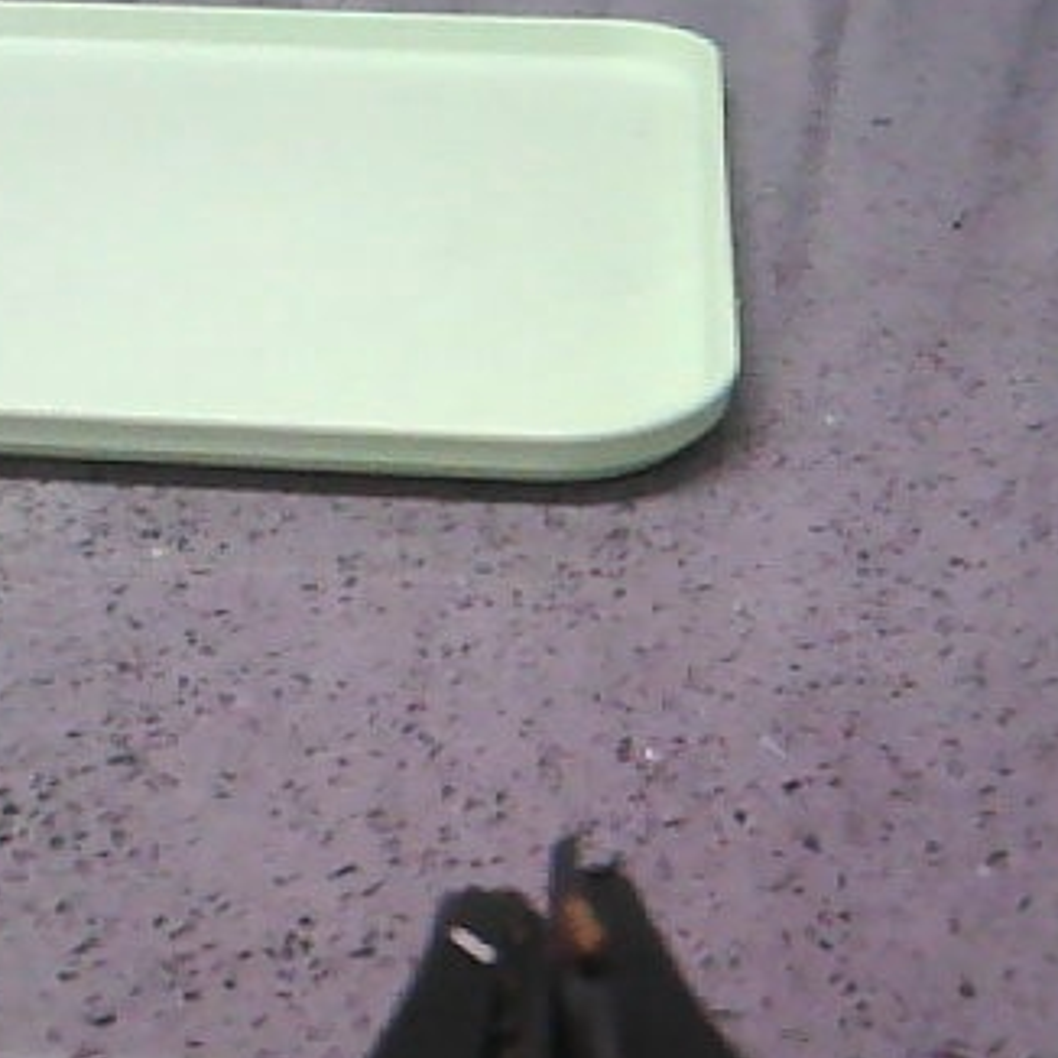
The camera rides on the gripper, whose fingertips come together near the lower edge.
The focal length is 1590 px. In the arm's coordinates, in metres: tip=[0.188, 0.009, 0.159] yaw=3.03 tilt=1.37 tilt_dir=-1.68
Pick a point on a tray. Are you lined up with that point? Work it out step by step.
Tray: pixel (73, 222)
Spot straight below the gripper: below the picture
Error right in the picture ≈ -0.111 m
Error up in the picture ≈ 0.285 m
Picture right, in the arm's axes = (cos(yaw), sin(yaw)) = (cos(3.03), sin(3.03)) = (-0.994, 0.111)
Picture up, in the arm's axes = (-sin(yaw), cos(yaw)) = (-0.111, -0.994)
Move = error right × picture right + error up × picture up = -0.111 × (-0.994, 0.111) + 0.285 × (-0.111, -0.994) = (0.079, -0.296) m
New position = tip + move = (0.188, 0.009) + (0.079, -0.296) = (0.267, -0.287) m
Distance to move = √(0.079² + (-0.296)²) = 0.306 m
Lined up (within 0.02 m)? 0.306 ≥ 0.02, so no
